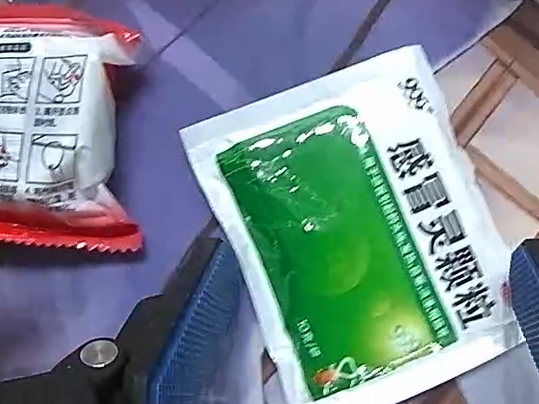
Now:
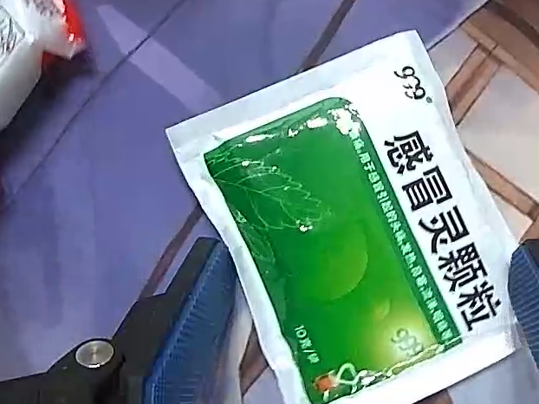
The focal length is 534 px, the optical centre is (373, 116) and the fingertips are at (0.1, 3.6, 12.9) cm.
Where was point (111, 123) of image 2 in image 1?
[140, 116]
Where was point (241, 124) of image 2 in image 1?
[252, 128]
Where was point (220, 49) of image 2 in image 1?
[253, 50]
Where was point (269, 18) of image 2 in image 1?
[302, 23]
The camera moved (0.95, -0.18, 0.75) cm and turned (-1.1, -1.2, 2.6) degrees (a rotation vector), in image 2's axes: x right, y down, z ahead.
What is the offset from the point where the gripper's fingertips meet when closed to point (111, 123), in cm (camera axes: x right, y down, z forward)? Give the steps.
Match in image 1: (140, 116)
Lens distortion: too large to triangulate
Depth ≈ 13.1 cm
Right of the camera ≈ -7.1 cm
Down from the camera ≈ 0.2 cm
Offset = (right, down, depth) − fingertips = (-7.1, 0.2, 13.1) − (0.1, 3.6, 12.9) = (-7.2, -3.4, 0.2) cm
Between the fingers? no
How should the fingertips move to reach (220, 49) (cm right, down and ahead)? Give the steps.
Match in image 1: (253, 50)
Lens distortion: small
Corrected for the turn = (253, 50) rotated by (1.1, 1.2, -2.6) degrees = (261, 45)
Disparity in x = 261 − 220 = 41 px
Pixels from centre = 261 − 373 = -112 px
Depth = (focal length × move right − pixels from centre × move ahead) / disparity = (534 × 0.95 − (-112) × 0.75) / 41 = (507.3 − (-84)) / 41 = 591.3 / 41 = 14.4 cm
Right of the camera ≈ -4.3 cm
Down from the camera ≈ -1.9 cm
Offset = (right, down, depth) − fingertips = (-4.3, -1.9, 14.4) − (0.1, 3.6, 12.9) = (-4.4, -5.5, 1.5) cm
Between the fingers? no
